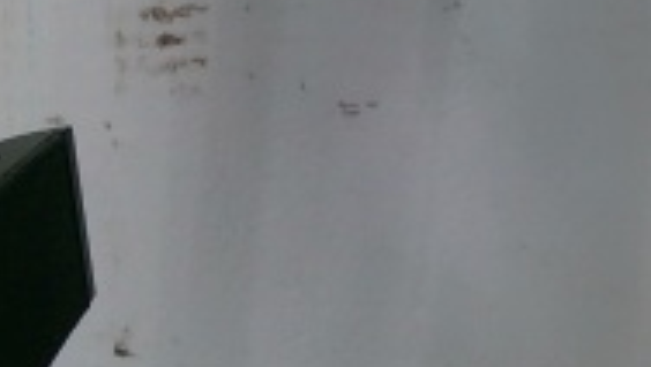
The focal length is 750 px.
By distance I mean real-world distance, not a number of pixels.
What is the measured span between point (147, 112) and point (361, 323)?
12.7 cm

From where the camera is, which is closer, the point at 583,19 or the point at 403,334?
the point at 583,19

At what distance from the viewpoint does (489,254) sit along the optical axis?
31.0 centimetres

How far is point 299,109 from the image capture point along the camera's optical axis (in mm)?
313

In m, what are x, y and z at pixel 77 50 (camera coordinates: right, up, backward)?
(-0.104, 0.057, -0.322)

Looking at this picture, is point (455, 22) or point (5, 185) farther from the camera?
point (455, 22)

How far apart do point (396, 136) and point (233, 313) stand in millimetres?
103

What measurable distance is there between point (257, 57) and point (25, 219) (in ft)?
0.759

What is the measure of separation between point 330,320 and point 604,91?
0.484ft

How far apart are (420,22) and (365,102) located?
4.0 centimetres

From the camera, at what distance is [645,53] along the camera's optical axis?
292 millimetres

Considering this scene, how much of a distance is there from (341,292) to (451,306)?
0.047 meters

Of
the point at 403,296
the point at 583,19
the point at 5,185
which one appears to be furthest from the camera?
the point at 403,296

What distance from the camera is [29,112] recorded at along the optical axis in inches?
12.93

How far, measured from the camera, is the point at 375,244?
0.316 meters

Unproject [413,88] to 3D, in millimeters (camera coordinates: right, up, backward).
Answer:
(37, 39, -305)

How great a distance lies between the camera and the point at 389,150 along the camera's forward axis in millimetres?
310

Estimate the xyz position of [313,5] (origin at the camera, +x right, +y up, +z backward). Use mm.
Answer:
(-5, 73, -306)

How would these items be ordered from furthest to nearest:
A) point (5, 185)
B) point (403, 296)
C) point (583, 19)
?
point (403, 296), point (583, 19), point (5, 185)

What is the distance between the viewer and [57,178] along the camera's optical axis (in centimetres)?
9.6

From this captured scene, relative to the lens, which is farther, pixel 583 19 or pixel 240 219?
pixel 240 219

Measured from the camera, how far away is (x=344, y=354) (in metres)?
0.324

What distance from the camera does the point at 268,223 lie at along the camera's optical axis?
0.321 metres
